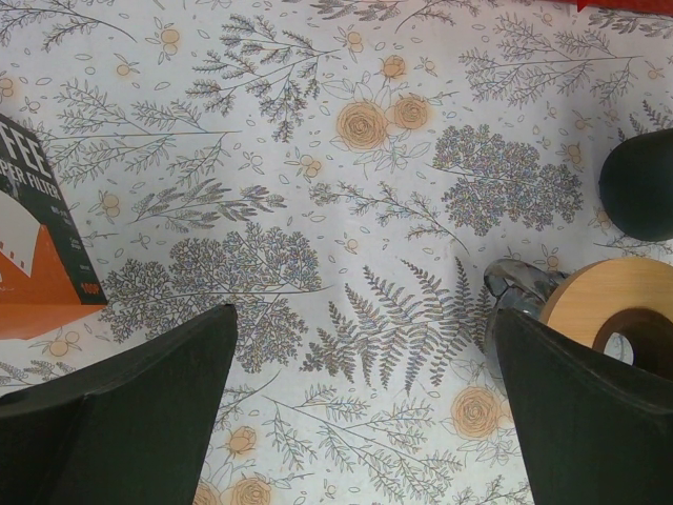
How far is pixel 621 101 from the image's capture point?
0.370 meters

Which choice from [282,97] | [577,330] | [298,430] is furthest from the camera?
[282,97]

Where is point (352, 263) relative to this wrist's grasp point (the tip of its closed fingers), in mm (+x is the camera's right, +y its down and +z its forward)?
(3, -12, 192)

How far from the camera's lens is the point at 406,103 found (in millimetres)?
356

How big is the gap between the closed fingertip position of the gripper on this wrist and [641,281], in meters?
0.189

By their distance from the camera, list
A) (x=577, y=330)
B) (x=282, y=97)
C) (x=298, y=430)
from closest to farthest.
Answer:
(x=577, y=330) → (x=298, y=430) → (x=282, y=97)

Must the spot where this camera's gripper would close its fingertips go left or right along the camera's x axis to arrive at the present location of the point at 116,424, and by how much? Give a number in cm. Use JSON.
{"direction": "left", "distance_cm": 5.0}

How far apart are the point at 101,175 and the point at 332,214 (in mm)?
167

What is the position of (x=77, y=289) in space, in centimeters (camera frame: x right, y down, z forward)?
(-15.7, 2.3, 28.7)

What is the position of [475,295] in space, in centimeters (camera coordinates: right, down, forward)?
(10.9, 3.3, 34.4)

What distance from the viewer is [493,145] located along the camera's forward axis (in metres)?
0.358

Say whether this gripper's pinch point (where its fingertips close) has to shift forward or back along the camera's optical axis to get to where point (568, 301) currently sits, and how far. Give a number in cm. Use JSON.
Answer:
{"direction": "forward", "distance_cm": 9.0}

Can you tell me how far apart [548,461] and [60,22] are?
0.408 meters

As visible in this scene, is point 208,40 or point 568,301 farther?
point 208,40

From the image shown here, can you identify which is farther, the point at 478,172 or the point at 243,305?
the point at 478,172

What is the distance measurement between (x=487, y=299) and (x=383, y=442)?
133mm

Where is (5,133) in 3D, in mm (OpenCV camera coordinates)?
(-196, -71, 285)

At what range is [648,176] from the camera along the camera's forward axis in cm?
31.2

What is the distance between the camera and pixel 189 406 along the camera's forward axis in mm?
115

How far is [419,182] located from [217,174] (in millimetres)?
152

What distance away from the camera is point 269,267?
13.23 inches

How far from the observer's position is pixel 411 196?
34.9 centimetres

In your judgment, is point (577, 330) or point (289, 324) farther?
point (289, 324)

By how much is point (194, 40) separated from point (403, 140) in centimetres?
17.5

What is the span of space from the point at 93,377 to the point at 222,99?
0.960ft

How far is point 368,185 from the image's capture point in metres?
0.347

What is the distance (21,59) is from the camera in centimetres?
33.9
